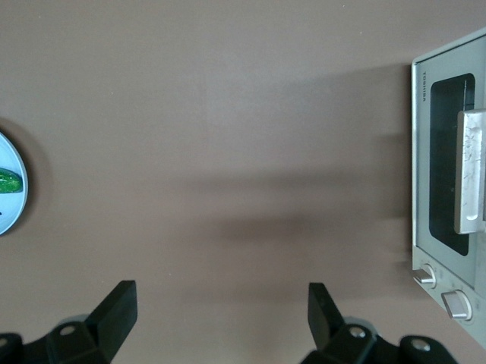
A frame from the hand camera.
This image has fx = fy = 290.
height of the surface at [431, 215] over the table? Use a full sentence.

The surface at [431, 215] is 7.1 centimetres above the table.

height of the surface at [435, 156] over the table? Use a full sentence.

Measured up from the table, the surface at [435, 156] is at 8.1 centimetres.

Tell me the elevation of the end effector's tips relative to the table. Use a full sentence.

The tool tip's height over the table is 35.6 centimetres.

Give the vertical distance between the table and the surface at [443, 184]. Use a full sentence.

Measured up from the table, the surface at [443, 184] is at 9.9 centimetres.

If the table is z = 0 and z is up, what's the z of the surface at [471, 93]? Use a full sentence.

Measured up from the table, the surface at [471, 93] is at 15.4 centimetres.

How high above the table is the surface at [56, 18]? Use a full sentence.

Measured up from the table, the surface at [56, 18] is at 0.0 centimetres.

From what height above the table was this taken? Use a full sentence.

The lens's height over the table is 49.8 centimetres.

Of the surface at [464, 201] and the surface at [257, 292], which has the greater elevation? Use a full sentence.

The one that's higher is the surface at [464, 201].

